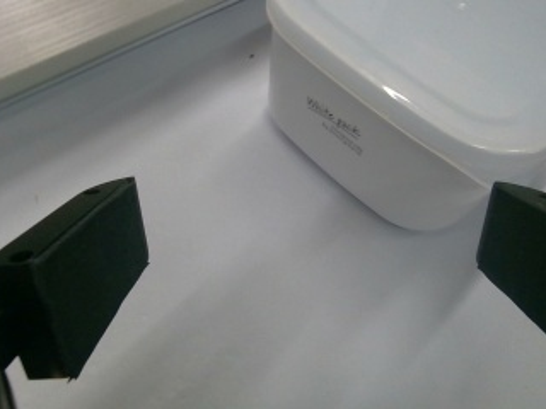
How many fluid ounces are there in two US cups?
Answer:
There are 16 US fluid ounces in two US cups.
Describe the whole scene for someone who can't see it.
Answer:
A white plastic container with rounded corners and a lid sits on a pale, smooth surface at the upper right. Two dark gripper fingers reach in from the left and right edges. A light-coloured strip with a straight edge crosses the upper left corner.
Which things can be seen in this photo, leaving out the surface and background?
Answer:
A white lidded container and two dark gripper fingers.
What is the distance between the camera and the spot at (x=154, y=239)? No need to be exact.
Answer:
Roughly 15 cm.
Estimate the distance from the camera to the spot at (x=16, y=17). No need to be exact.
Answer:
Roughly 18 cm.
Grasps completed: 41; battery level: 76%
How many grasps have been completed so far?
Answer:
41 grasps have been completed.
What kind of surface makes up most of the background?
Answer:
It is a smooth, pale white or greyish surface with soft shadows on it.
